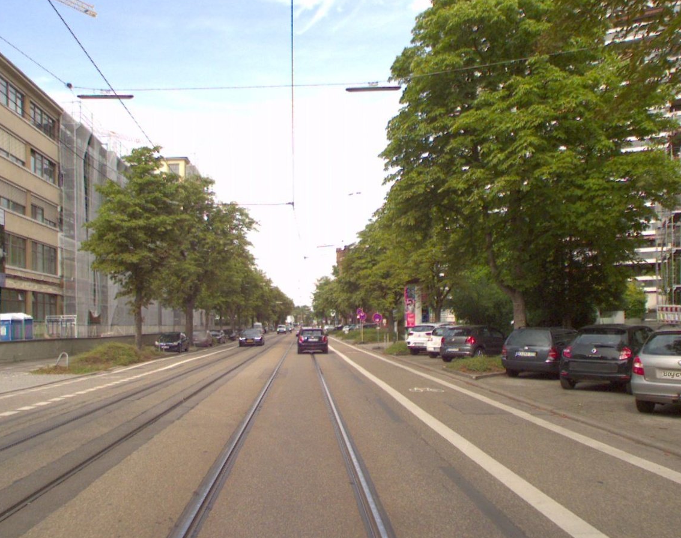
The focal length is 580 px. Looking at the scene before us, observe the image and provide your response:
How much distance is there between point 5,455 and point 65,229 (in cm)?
4946

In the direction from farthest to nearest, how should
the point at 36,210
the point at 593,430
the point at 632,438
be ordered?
the point at 36,210, the point at 593,430, the point at 632,438

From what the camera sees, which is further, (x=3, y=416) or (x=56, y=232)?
(x=56, y=232)

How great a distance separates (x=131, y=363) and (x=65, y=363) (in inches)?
113

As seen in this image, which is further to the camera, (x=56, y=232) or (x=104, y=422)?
(x=56, y=232)

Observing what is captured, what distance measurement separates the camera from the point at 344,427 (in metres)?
8.41

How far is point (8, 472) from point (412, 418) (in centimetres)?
595

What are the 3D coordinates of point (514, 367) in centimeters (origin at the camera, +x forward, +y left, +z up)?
(1634, -476, -274)

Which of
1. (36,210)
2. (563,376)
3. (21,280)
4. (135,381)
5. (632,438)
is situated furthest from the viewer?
(36,210)

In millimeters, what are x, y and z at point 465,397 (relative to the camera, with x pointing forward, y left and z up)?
(12340, -2600, -2704)

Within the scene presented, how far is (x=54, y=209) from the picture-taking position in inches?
2017

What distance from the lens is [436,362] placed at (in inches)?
924

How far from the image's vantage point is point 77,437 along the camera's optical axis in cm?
768

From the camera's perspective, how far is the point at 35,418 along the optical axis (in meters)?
9.46

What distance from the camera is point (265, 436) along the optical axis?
25.2 feet

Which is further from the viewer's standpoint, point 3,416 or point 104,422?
point 3,416

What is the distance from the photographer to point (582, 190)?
18.7 metres

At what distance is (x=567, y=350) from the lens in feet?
45.5

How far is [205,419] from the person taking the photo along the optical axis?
9180 mm

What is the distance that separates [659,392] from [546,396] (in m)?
3.11

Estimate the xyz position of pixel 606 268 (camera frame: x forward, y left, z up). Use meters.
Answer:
(21.61, -9.38, -0.07)

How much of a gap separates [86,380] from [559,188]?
17.5 meters

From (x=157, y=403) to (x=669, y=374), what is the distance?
9.13 m
